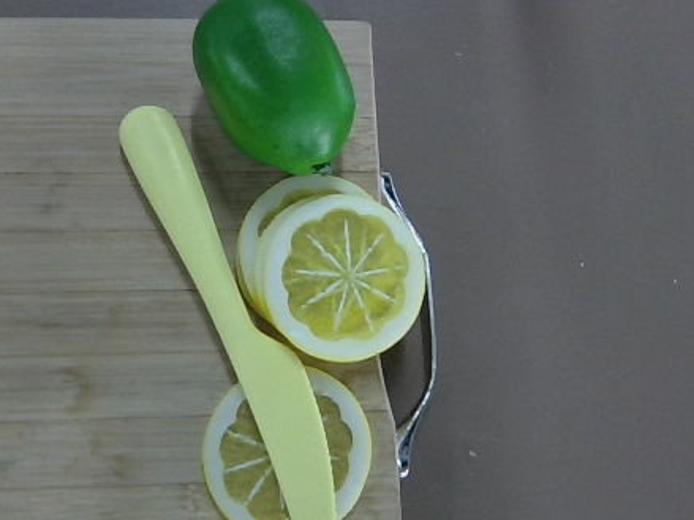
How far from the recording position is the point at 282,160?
25.1 cm

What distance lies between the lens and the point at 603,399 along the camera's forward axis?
0.299m

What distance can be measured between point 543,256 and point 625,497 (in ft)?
0.318

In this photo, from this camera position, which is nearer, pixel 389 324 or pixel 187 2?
pixel 389 324

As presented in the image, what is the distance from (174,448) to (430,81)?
181 millimetres

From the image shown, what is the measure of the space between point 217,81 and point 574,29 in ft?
0.566

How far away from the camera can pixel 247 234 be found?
0.266 metres

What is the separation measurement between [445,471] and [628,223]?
0.421 feet

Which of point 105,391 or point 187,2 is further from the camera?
point 187,2

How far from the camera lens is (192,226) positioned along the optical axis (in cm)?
26.4

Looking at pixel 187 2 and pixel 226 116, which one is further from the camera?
pixel 187 2

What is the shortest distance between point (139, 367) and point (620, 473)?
18.8 cm

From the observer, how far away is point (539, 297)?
0.994 ft

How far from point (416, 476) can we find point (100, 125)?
0.180m

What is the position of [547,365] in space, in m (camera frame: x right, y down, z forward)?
(0.079, 0.042, 0.298)

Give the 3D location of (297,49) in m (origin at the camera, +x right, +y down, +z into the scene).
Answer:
(-0.016, -0.071, 0.242)

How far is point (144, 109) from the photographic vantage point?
10.64 inches

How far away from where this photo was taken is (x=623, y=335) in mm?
305

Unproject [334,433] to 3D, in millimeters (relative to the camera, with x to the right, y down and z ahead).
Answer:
(-5, 61, 261)

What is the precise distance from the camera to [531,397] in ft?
0.968

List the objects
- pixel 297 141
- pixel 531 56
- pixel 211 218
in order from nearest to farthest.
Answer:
pixel 297 141
pixel 211 218
pixel 531 56

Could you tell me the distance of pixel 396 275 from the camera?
262 millimetres

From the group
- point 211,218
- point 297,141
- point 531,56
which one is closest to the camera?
point 297,141
